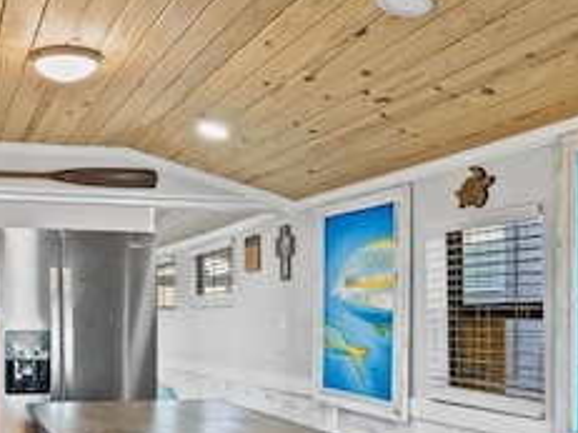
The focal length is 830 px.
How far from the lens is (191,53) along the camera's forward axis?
3.22 metres

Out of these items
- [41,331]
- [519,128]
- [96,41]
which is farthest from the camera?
[41,331]

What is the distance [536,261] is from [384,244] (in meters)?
1.16

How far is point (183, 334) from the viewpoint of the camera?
27.5 feet

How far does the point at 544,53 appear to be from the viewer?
9.73 feet

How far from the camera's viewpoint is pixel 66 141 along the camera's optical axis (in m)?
5.10

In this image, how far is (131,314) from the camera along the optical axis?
15.3 ft

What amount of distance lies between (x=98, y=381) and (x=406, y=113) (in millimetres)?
2197

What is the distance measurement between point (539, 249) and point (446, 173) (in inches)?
29.0

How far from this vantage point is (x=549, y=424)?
11.6 ft

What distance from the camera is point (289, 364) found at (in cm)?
581

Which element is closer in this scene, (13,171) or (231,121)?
(231,121)

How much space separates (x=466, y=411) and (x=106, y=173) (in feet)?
8.57

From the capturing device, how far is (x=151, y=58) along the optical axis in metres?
3.31

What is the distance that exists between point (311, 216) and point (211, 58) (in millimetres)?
2441

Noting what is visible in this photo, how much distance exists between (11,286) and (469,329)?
7.89 feet

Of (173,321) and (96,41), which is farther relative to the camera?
(173,321)

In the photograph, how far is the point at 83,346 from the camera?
452cm

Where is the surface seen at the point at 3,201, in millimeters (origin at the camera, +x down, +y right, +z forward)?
(-106, -1805, 5116)

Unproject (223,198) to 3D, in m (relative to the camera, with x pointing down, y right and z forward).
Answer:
(-0.11, -0.45, 5.63)

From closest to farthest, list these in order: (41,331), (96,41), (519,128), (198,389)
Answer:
(96,41) < (519,128) < (41,331) < (198,389)

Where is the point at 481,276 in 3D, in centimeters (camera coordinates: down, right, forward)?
(29, 86, 403)

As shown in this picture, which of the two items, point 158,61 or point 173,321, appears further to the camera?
point 173,321
